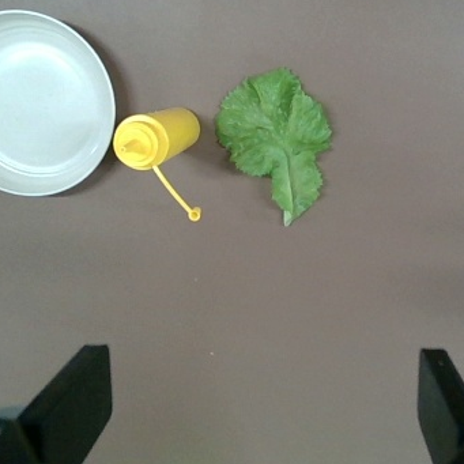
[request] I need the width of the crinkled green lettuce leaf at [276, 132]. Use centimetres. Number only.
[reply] 14
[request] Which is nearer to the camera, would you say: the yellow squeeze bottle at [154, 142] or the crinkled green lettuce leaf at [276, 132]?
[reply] yellow squeeze bottle
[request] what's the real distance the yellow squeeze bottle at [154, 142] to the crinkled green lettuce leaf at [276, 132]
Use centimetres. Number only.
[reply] 16
